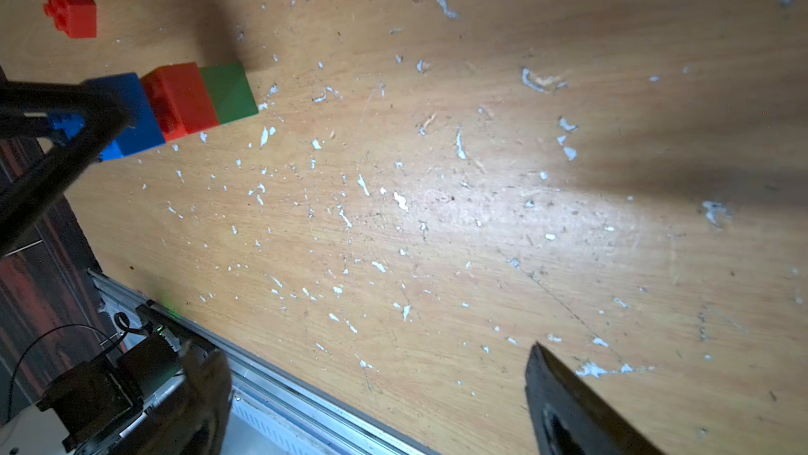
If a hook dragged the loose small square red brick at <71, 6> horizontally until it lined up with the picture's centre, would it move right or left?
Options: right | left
right
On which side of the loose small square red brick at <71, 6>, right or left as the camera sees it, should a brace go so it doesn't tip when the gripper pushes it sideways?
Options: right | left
left
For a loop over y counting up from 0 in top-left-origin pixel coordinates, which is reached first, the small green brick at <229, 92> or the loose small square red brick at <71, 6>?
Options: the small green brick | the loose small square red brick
the loose small square red brick
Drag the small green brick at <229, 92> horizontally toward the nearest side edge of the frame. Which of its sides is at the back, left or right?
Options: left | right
right
